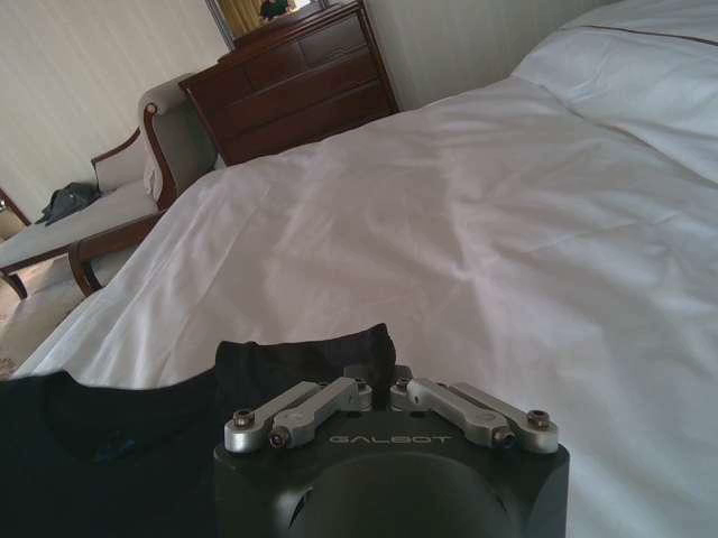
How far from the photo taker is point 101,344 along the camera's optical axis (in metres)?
0.690

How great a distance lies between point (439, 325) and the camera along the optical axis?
0.437 metres

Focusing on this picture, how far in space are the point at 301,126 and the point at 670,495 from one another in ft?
8.681

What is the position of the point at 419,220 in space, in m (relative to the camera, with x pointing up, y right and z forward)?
(0.075, 0.092, 0.621)

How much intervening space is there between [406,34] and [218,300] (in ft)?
8.782

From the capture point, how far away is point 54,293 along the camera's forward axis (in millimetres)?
3064

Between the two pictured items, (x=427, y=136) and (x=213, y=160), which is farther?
(x=213, y=160)

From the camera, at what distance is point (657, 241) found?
16.05 inches

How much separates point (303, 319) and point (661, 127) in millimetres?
532

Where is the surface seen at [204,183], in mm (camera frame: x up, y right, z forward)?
(263, -434, 1275)

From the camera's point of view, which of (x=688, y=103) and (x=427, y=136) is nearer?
(x=688, y=103)

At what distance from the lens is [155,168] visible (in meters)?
2.615

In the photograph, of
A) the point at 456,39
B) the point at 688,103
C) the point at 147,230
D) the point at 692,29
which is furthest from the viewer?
the point at 456,39

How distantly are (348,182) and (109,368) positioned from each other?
50.2cm

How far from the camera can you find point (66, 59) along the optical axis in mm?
2974

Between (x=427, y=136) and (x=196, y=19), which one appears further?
(x=196, y=19)

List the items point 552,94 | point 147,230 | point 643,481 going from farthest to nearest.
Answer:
1. point 147,230
2. point 552,94
3. point 643,481

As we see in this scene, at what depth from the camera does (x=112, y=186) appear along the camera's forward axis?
332.5 cm

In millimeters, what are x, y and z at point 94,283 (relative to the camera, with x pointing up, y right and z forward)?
(-33, -890, 1497)

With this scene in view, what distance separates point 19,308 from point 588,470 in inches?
147.94

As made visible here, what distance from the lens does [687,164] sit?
499 millimetres

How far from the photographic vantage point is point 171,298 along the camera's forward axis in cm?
69.5

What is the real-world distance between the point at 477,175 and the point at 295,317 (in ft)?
1.134
